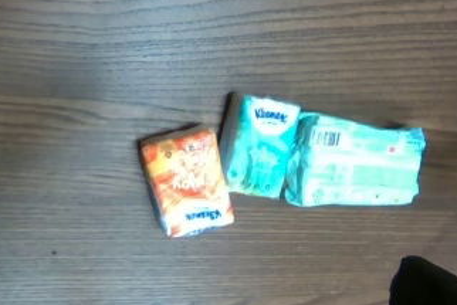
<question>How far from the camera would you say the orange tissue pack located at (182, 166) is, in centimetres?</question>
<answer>32.7 centimetres</answer>
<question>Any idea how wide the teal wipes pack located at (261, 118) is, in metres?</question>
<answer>0.051 metres</answer>
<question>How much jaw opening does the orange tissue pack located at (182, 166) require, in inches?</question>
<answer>2.0 inches</answer>
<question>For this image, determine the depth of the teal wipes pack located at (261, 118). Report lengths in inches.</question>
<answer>13.3 inches</answer>
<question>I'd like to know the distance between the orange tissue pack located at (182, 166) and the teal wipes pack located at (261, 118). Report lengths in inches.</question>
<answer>2.7 inches</answer>
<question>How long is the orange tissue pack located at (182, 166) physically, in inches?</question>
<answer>3.0 inches</answer>
